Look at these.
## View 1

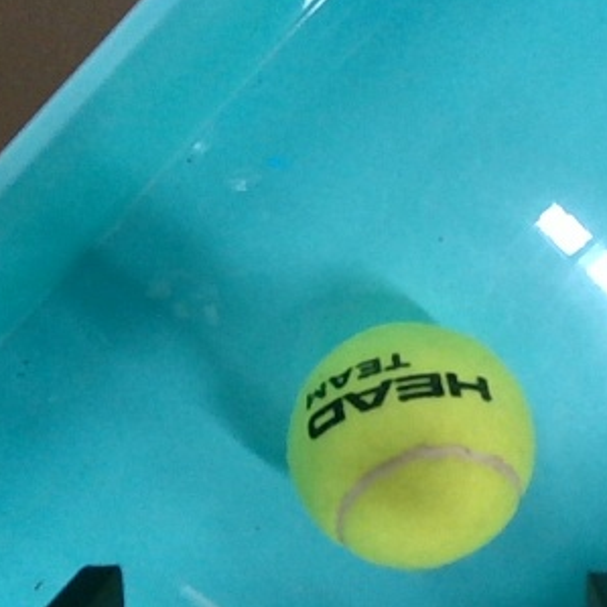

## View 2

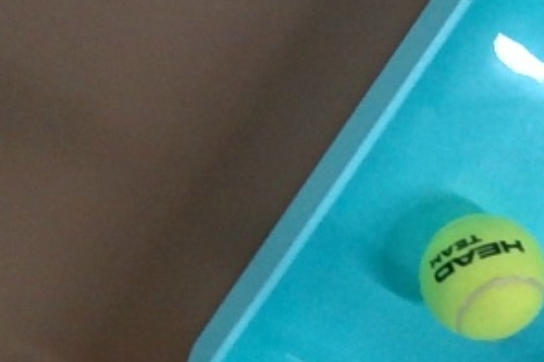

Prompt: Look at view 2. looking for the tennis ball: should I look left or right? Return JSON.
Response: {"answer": "right"}

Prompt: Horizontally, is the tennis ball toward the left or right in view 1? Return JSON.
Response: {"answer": "right"}

